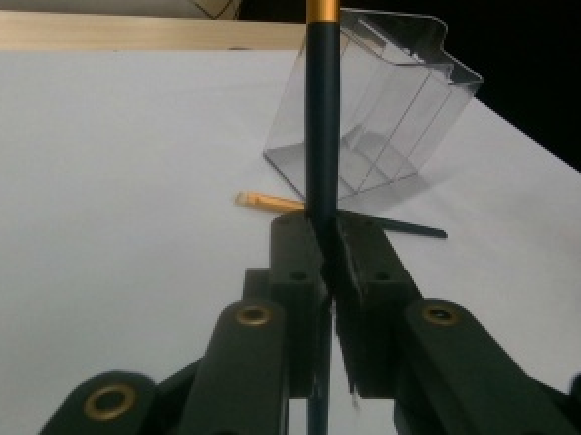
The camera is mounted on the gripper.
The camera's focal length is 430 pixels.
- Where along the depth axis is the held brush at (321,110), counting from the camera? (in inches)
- ~3.4 in
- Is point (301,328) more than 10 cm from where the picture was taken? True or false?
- False
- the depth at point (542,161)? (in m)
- ~0.460 m
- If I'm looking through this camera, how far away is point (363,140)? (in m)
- ~0.237 m
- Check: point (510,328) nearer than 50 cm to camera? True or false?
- True
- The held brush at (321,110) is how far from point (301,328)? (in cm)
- ~4.3 cm
